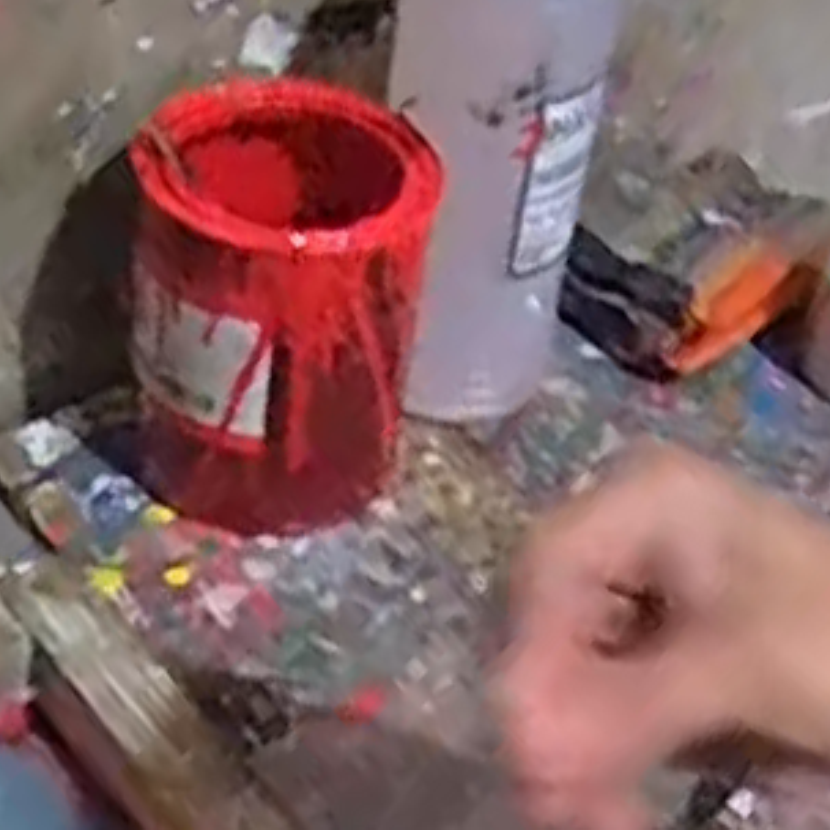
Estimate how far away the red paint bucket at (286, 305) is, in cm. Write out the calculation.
Endpoints: (286, 76), (286, 536)
True size ≈ 17.5 cm
Apparent size = 536 − 76 = 460 px
Focal length ≈ 1640 px
Depth = focal length × true size ÷ apparent size = 1640 × 17.5 ÷ 460 = 62.4 cm
